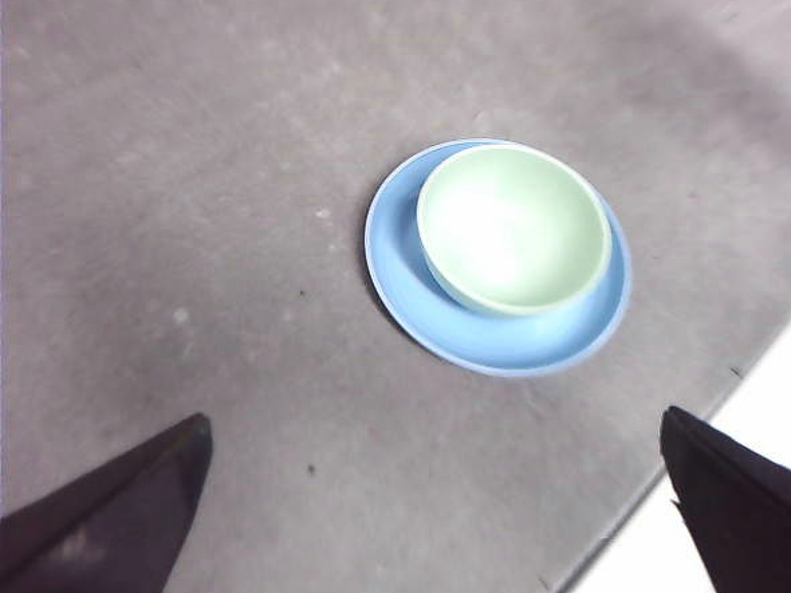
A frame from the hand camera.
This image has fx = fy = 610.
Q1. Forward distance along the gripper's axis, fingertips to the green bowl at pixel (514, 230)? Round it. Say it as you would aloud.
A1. thirty-six centimetres

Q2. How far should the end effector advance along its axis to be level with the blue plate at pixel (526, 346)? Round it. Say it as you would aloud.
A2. twenty-nine centimetres

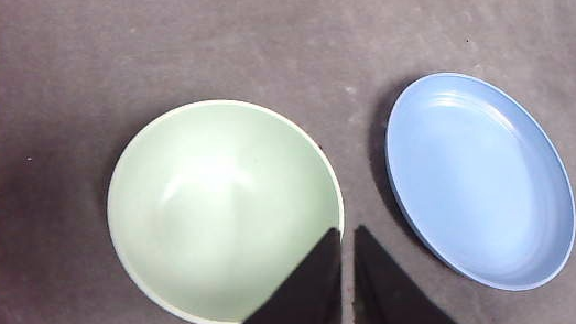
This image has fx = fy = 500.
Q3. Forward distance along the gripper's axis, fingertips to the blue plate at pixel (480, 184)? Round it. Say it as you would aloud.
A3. thirty centimetres

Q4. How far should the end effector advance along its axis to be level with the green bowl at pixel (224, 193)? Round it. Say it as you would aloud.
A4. twenty centimetres

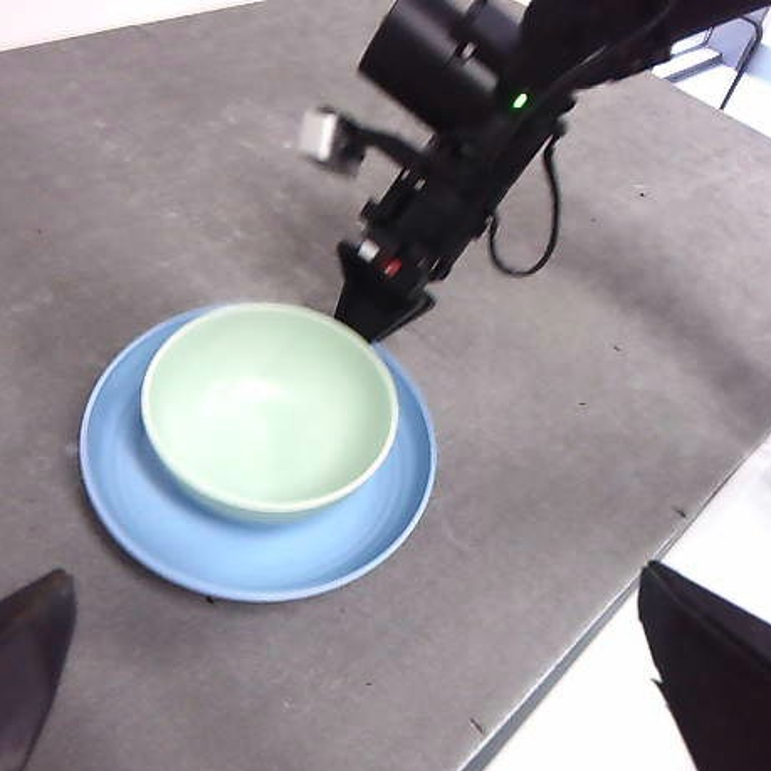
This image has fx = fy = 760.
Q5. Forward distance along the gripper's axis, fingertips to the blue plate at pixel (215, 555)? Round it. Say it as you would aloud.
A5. twenty-seven centimetres

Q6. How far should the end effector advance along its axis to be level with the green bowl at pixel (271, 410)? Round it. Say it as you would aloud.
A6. thirty-five centimetres

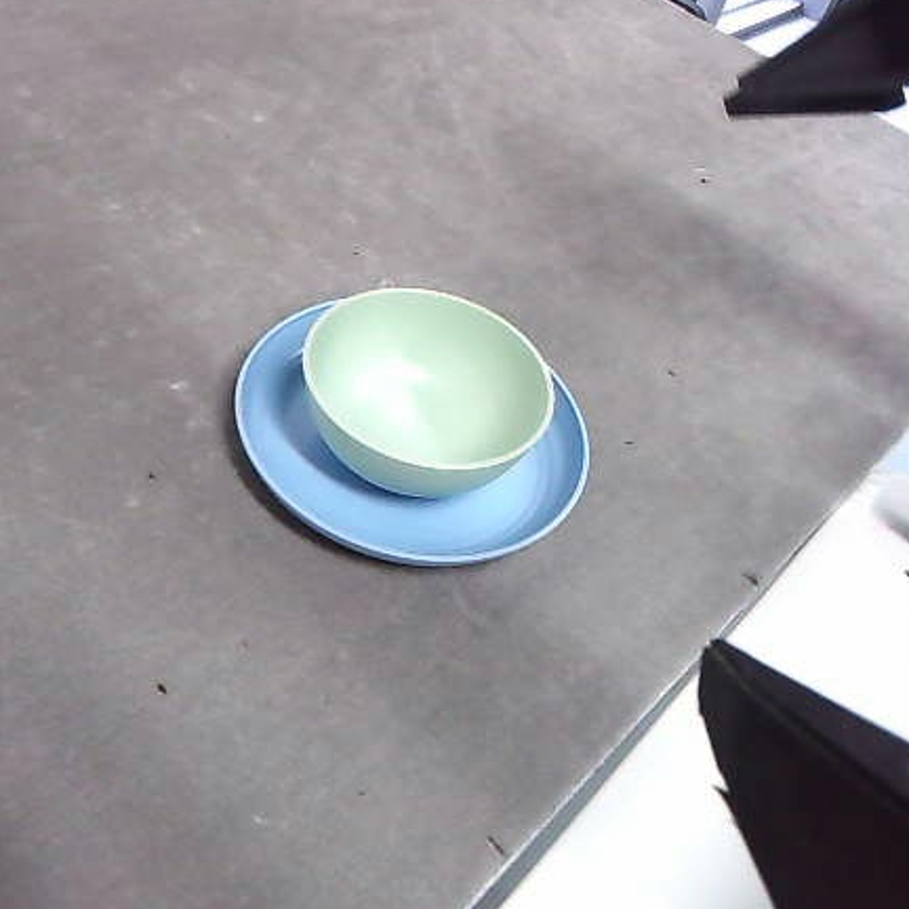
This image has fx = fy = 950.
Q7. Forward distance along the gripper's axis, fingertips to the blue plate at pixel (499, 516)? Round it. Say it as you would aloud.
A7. thirty-six centimetres

